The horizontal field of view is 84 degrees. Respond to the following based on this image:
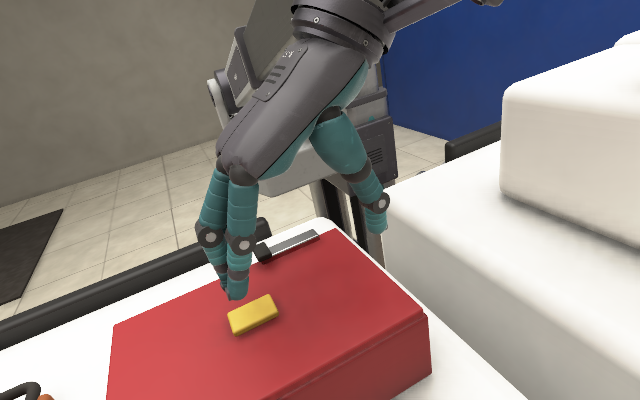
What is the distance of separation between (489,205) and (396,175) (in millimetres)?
466

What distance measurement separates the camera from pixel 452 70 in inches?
99.06

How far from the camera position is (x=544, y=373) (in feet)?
1.171

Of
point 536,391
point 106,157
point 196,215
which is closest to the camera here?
point 536,391

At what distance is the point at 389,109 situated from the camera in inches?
134.16

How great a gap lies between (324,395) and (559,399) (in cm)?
27.2

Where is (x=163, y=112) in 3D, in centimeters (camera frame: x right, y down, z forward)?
(-173.6, -97.1, 392.1)

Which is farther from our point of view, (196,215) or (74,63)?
(74,63)

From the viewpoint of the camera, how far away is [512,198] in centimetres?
46.9

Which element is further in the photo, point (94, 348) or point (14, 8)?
point (14, 8)

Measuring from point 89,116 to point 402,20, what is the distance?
4.286 meters

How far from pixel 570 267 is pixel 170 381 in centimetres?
36.8

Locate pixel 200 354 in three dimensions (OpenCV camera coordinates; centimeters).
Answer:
(-8.5, 11.0, 25.2)

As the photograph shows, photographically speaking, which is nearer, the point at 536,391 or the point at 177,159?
the point at 536,391

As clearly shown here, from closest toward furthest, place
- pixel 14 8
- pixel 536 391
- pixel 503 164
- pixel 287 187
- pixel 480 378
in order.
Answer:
pixel 480 378, pixel 536 391, pixel 503 164, pixel 287 187, pixel 14 8

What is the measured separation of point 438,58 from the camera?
102.15 inches

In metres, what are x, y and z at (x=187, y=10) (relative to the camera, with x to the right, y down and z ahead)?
(-1.377, -1.970, 3.673)

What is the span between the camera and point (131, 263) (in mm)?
2155

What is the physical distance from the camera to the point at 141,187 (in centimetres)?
329.8

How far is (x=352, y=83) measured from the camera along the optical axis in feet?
0.667

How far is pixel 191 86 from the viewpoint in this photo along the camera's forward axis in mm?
3946

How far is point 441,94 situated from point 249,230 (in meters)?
2.799

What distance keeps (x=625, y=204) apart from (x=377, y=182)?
0.264 meters
